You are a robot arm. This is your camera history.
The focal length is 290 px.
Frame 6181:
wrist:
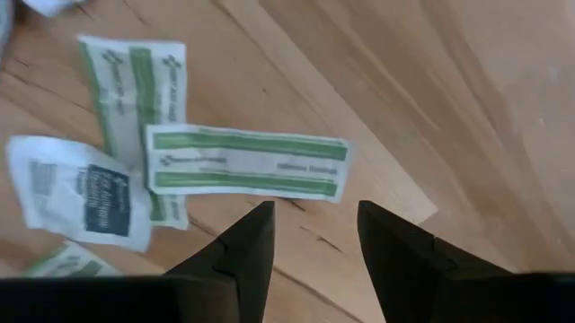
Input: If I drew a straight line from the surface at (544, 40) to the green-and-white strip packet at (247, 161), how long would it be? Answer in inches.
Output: 5.5 inches
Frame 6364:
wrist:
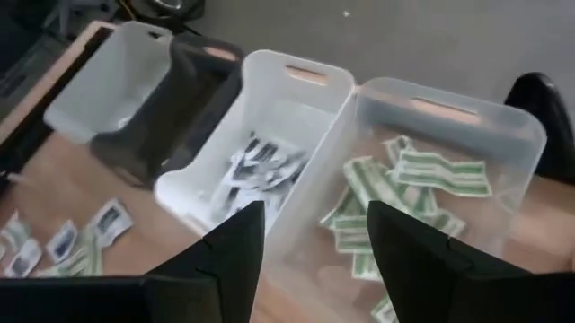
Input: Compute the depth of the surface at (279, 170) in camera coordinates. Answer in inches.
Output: 12.9 inches
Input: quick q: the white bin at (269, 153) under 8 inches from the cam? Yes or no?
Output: no
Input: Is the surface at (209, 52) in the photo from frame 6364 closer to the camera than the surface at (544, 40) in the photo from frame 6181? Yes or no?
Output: no
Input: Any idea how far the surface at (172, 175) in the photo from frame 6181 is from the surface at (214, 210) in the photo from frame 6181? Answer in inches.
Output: 1.1 inches
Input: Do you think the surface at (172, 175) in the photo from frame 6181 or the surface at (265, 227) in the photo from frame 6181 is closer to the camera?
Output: the surface at (265, 227) in the photo from frame 6181
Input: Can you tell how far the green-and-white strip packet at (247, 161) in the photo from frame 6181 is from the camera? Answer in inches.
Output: 5.3 inches
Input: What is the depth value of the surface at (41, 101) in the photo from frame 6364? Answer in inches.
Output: 22.8 inches
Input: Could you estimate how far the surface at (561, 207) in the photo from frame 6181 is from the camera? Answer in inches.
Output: 7.0 inches
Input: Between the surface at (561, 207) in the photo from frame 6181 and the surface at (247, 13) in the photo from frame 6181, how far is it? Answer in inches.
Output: 8.3 inches
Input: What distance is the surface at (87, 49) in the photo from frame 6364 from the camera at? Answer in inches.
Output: 23.9 inches
